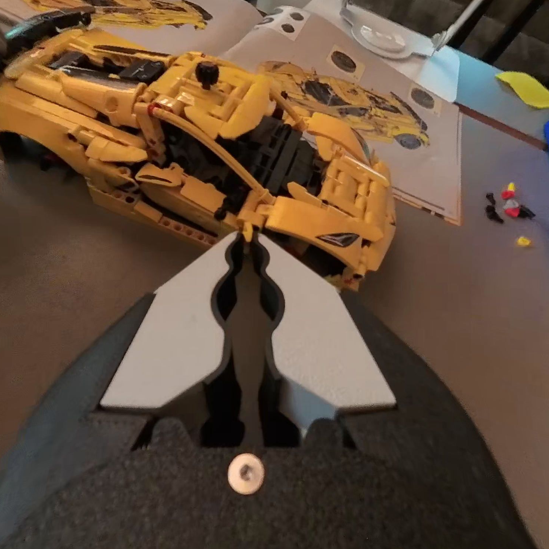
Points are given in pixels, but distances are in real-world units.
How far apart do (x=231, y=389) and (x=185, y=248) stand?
3.61 inches

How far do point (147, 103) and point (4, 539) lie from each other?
16.9 cm

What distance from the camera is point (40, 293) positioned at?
0.155m

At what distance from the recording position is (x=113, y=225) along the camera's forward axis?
7.29 inches

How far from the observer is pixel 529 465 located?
0.187 metres

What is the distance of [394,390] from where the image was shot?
70 mm

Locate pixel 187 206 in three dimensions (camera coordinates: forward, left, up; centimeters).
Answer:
(16.9, 5.1, 3.9)

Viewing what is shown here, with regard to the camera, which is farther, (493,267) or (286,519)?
(493,267)

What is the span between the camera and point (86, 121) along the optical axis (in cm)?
15.7

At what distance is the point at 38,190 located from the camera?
18.2 cm

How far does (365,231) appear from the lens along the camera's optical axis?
0.187m

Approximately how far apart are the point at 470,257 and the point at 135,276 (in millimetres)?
257

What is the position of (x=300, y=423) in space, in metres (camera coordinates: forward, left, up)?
(0.076, -0.006, -0.037)

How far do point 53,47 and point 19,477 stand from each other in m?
0.234

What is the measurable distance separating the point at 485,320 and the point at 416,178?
0.451 feet

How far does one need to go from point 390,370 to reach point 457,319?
18.1 centimetres

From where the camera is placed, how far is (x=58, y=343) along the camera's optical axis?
14.7 cm

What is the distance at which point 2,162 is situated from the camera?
0.184 m

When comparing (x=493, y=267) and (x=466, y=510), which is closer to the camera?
(x=466, y=510)

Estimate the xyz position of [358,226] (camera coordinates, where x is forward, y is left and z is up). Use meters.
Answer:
(0.185, -0.050, 0.029)
